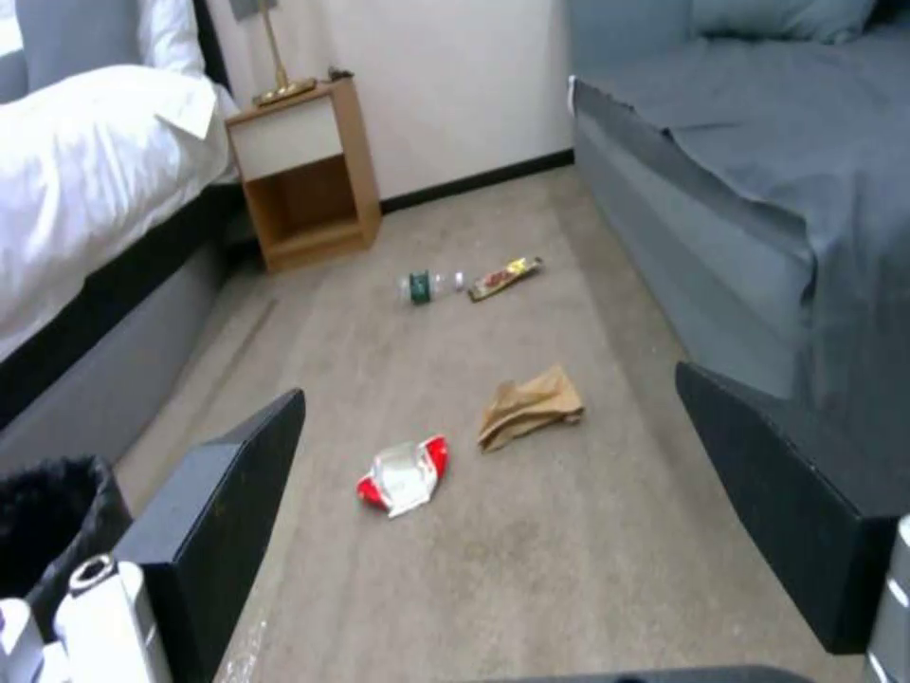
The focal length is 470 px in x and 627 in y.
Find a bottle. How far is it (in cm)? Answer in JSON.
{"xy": [418, 287], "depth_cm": 126.9}
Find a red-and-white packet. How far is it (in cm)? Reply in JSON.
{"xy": [406, 472], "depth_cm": 76.7}
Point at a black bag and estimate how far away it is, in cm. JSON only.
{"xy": [64, 513], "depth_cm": 53.5}
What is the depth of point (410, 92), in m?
1.851
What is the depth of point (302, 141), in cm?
159.9
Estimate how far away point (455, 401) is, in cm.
93.8
